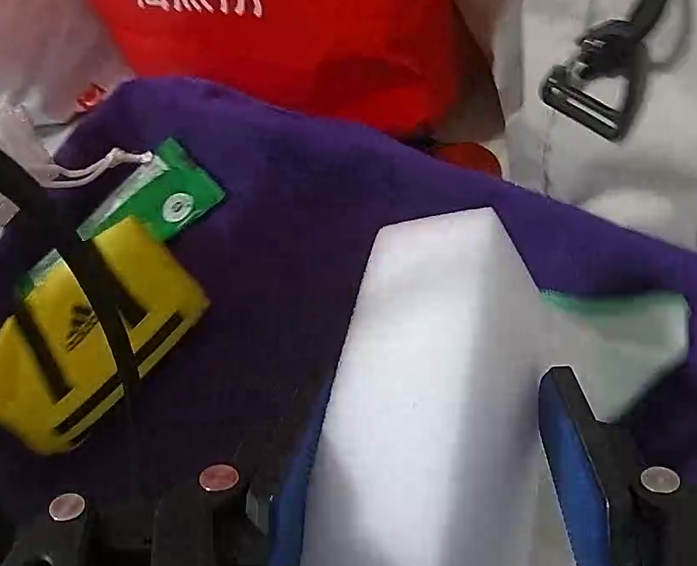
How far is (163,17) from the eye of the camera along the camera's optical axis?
0.24m

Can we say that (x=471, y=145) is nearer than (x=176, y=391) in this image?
No

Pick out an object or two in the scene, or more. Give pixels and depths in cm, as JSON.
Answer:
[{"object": "yellow pouch", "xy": [89, 340], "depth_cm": 20.6}, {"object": "white foam sponge block", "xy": [430, 416], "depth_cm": 9.0}]

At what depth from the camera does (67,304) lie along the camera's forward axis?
215 mm

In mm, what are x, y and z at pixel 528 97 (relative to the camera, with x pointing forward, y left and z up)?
(172, -63, 67)

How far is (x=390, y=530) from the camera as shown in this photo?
82 mm

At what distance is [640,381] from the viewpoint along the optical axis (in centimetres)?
15.1

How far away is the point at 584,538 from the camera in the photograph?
0.232 feet

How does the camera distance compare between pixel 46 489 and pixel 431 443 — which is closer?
pixel 431 443

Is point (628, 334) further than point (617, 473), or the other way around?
point (628, 334)

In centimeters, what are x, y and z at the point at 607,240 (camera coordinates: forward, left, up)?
(17.3, -9.3, 1.5)

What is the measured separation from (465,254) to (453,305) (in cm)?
1.2

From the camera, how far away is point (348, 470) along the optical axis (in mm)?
91

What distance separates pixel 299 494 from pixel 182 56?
0.25 m

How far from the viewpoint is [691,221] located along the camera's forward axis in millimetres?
155

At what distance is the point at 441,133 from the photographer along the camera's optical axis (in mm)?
247

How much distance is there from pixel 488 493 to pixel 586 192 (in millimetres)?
130

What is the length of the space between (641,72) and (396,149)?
10.1 cm
